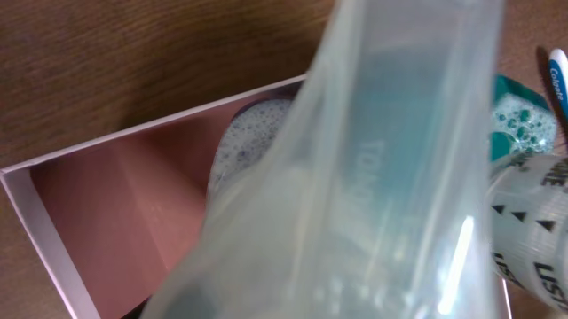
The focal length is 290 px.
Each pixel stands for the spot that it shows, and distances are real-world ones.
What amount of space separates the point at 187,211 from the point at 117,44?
0.410ft

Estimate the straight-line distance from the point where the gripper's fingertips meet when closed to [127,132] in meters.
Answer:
0.154

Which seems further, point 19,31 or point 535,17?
point 535,17

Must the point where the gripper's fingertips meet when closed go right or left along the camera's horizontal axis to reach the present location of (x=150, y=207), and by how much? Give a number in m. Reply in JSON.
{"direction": "left", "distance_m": 0.099}

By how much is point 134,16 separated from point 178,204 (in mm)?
133

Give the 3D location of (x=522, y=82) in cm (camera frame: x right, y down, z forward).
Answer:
(18.8, -6.2, 22.7)

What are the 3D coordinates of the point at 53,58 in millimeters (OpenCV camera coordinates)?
(-155, -68, 190)

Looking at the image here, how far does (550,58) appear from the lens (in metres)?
0.220

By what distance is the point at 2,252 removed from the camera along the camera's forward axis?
8.12 inches

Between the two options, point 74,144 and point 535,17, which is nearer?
point 74,144

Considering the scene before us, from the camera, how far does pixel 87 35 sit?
0.190 m

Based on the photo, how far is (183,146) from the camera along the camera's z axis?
0.675ft

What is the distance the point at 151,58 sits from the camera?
0.644ft

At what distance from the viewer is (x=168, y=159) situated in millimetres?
206

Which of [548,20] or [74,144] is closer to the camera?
[74,144]

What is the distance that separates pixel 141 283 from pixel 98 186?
0.080 m

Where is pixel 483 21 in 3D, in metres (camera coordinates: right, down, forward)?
(0.149, -0.105, 0.216)

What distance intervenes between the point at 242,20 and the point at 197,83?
5.4cm

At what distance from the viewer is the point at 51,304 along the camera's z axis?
0.709 ft

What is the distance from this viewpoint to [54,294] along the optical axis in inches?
8.47

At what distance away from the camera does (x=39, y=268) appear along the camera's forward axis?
0.692ft

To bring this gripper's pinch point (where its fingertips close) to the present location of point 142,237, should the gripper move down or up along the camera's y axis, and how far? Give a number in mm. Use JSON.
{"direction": "down", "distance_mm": 23}

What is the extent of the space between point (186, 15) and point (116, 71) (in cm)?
6.1

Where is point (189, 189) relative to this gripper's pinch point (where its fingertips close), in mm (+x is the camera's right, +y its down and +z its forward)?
(-70, -13, 116)
